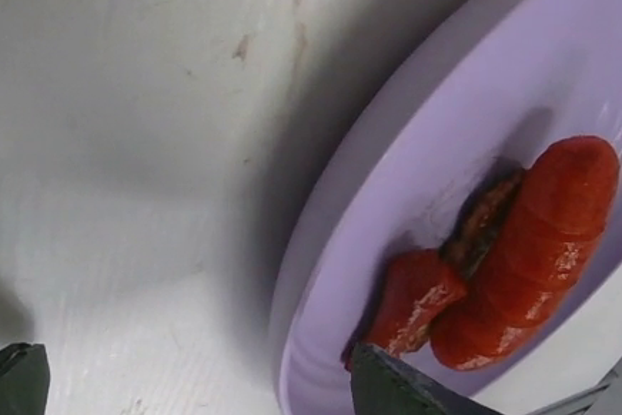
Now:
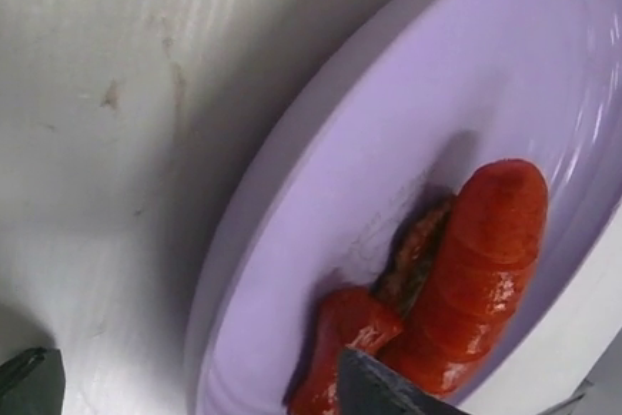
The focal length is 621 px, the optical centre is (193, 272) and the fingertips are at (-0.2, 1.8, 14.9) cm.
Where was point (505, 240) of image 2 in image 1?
[575, 212]
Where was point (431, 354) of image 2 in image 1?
[491, 318]
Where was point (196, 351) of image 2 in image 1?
[286, 302]
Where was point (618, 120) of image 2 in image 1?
out of view
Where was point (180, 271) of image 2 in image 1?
[276, 223]
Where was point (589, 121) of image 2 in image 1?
out of view
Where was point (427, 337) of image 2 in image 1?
[489, 301]
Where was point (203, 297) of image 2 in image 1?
[296, 250]
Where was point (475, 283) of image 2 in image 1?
[542, 251]
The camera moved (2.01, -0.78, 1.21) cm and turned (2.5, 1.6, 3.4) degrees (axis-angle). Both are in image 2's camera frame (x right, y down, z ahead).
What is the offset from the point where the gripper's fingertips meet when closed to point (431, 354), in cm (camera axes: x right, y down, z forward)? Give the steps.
Same point in image 1: (491, 318)
Lens distortion: small
Without the rotation = (491, 318) rotated by (-2.5, -1.6, -3.4) degrees = (474, 327)
Disparity in x = 474 − 431 = 43 px
Pixels from centre = 474 − 193 = 281 px
Depth = (focal length × move right − pixels from centre × move ahead) / disparity = (621 × 2.01 − 281 × 1.21) / 43 = (1248.21 − 340.01) / 43 = 908.2 / 43 = 21.1 cm
Right of the camera = (x − centre x) × depth / focal length = (431 − 193) × 21.1 / 621 = 8.1 cm
Down from the camera = (y − centre y) × depth / focal length = (354 − 272) × 21.1 / 621 = 2.8 cm
From the fingertips = (right, down, depth) − fingertips = (8.1, 2.8, 21.1) − (-0.2, 1.8, 14.9) = (8.3, 1.0, 6.2) cm
If I closed now, would that point be between the fingertips? no
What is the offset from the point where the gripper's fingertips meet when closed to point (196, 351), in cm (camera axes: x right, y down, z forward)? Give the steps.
Same point in image 1: (286, 302)
Lens distortion: small
Without the rotation = (286, 302) rotated by (-2.5, -1.6, -3.4) degrees = (271, 324)
Disparity in x = 271 − 196 = 75 px
Pixels from centre = 271 − 193 = 78 px
Depth = (focal length × move right − pixels from centre × move ahead) / disparity = (621 × 2.01 − 78 × 1.21) / 75 = (1248.21 − 94.38) / 75 = 1153.83 / 75 = 15.4 cm
Right of the camera = (x − centre x) × depth / focal length = (196 − 193) × 15.4 / 621 = 0.1 cm
Down from the camera = (y − centre y) × depth / focal length = (351 − 272) × 15.4 / 621 = 2.0 cm
From the fingertips = (right, down, depth) − fingertips = (0.1, 2.0, 15.4) − (-0.2, 1.8, 14.9) = (0.3, 0.2, 0.5) cm
If I closed now, would that point be between the fingertips? yes
